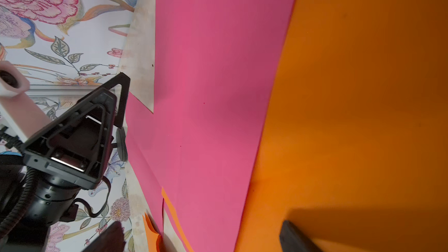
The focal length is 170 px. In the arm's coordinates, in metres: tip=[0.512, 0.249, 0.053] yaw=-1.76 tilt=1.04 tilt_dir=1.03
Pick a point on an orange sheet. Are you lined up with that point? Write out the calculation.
Orange sheet: at (360, 121)
Spot straight below the gripper: (250, 212)
Gap right in the image ≈ 0.050 m
Gap up in the image ≈ 0.060 m
Image right, in the arm's axes = (cos(yaw), sin(yaw)) = (cos(-1.76), sin(-1.76)) = (-0.188, -0.982)
Image up, in the arm's axes = (-sin(yaw), cos(yaw)) = (0.982, -0.188)
Move = gap right · image right + gap up · image up = 0.050 · (-0.188, -0.982) + 0.060 · (0.982, -0.188) = (0.050, -0.060) m
Target = tip + move = (0.512, 0.249) + (0.050, -0.060) = (0.562, 0.189) m
Distance to move = √(0.050² + (-0.060)²) = 0.078 m
Lined up (within 0.02 m)? 0.078 ≥ 0.02, so no
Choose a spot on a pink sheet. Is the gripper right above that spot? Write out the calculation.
Pink sheet: at (200, 121)
Spot straight below the gripper: (250, 212)
Gap right in the image ≈ -0.057 m
Gap up in the image ≈ 0.053 m
Image right, in the arm's axes = (cos(yaw), sin(yaw)) = (cos(-1.76), sin(-1.76)) = (-0.188, -0.982)
Image up, in the arm's axes = (-sin(yaw), cos(yaw)) = (0.982, -0.188)
Move = gap right · image right + gap up · image up = -0.057 · (-0.188, -0.982) + 0.053 · (0.982, -0.188) = (0.063, 0.046) m
Target = tip + move = (0.512, 0.249) + (0.063, 0.046) = (0.575, 0.295) m
Distance to move = √(0.063² + 0.046²) = 0.078 m
Lined up (within 0.02 m)? 0.078 ≥ 0.02, so no
